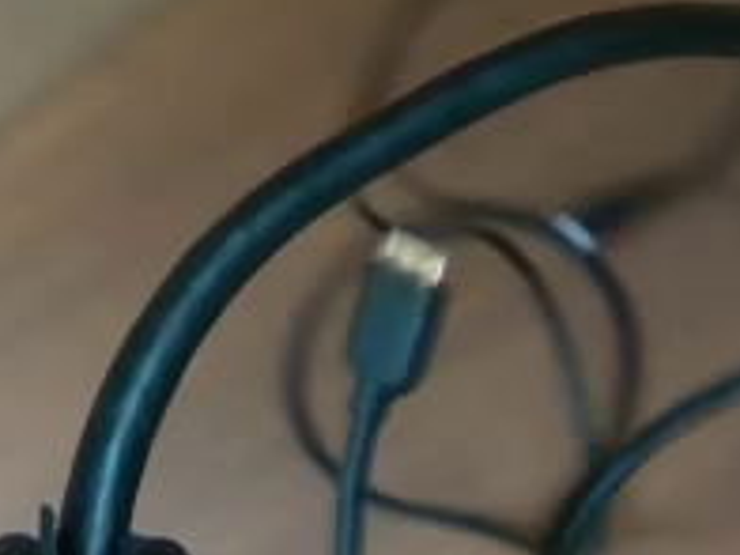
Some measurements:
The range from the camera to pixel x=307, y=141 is 59.0 cm.
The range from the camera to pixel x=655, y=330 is 52.3 cm.
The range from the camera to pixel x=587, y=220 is 54.2 cm.
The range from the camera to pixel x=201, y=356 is 57.4 cm.
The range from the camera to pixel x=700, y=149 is 53.6 cm.
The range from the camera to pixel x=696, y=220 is 52.9 cm.
